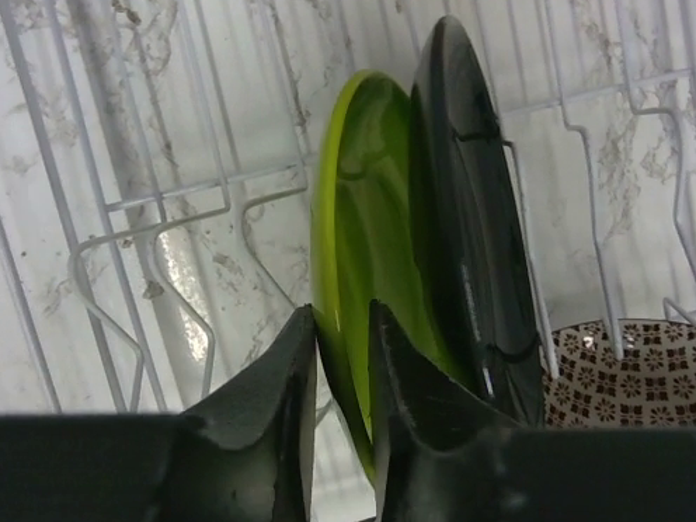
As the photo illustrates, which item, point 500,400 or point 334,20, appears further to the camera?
point 334,20

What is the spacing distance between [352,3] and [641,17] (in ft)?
0.457

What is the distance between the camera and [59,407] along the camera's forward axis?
0.254 m

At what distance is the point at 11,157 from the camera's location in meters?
0.238

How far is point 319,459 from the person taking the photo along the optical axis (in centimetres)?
27.0

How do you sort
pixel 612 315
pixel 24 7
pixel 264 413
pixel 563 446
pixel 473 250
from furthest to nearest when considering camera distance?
1. pixel 612 315
2. pixel 24 7
3. pixel 473 250
4. pixel 264 413
5. pixel 563 446

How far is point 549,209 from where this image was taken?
265 mm

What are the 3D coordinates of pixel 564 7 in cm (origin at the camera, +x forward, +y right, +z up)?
(25.3, 10.2, 11.9)

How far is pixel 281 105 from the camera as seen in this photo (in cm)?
24.6

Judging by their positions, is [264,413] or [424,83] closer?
[264,413]

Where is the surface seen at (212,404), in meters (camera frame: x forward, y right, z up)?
(0.084, -0.021, -0.022)

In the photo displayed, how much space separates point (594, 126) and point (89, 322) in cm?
25.4

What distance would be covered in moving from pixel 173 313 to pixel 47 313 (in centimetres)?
5.6

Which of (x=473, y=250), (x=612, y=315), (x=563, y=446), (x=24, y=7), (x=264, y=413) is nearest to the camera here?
(x=563, y=446)

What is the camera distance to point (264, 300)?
25.7cm

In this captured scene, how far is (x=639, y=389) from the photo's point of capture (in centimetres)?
24.2

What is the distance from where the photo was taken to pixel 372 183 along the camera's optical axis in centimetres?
16.9

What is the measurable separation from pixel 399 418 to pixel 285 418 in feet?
0.051

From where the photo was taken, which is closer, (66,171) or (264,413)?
(264,413)

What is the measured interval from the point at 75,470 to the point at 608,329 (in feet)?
0.812

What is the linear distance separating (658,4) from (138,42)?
0.797 feet

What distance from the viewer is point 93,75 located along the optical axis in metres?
0.237

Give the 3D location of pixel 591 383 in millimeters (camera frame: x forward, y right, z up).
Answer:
(246, 109, -55)
